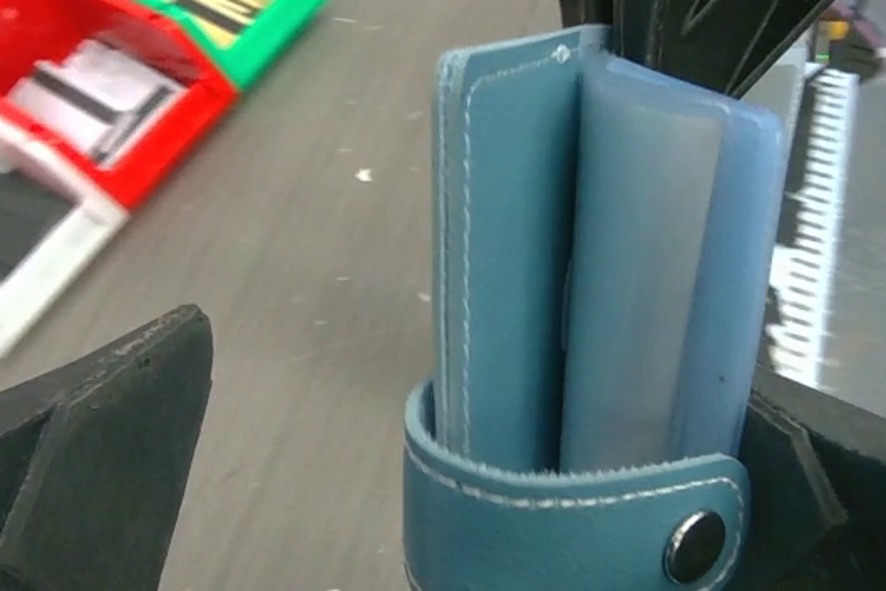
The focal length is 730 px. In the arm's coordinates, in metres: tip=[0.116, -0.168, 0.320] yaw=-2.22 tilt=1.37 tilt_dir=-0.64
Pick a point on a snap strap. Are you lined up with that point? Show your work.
Snap strap: at (541, 549)
Spot straight below the gripper: (446, 516)
Error right in the image ≈ 0.016 m
Error up in the image ≈ -0.048 m
Image right, in the arm's axes = (cos(yaw), sin(yaw)) = (cos(-2.22), sin(-2.22)) = (-0.605, -0.797)
Image up, in the arm's axes = (-sin(yaw), cos(yaw)) = (0.797, -0.605)
Move = error right * image right + error up * image up = 0.016 * (-0.605, -0.797) + (-0.048) * (0.797, -0.605) = (-0.048, 0.016) m
Target = tip + move = (0.116, -0.168) + (-0.048, 0.016) = (0.068, -0.152) m
Length of the move = sqrt((-0.048)^2 + 0.016^2) = 0.051 m
Lined up (within 0.02 m)? 0.051 >= 0.02, so no
